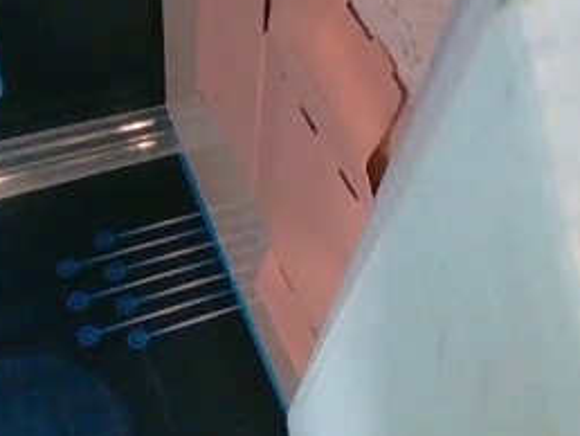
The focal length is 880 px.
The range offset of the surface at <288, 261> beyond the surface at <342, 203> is 10.7 cm.
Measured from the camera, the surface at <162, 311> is 84.8 cm away.
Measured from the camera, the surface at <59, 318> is 83.8 cm away.
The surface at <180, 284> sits 86.6 cm from the camera.
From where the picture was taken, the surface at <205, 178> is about 79.9 cm away.
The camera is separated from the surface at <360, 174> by 39.9 cm.
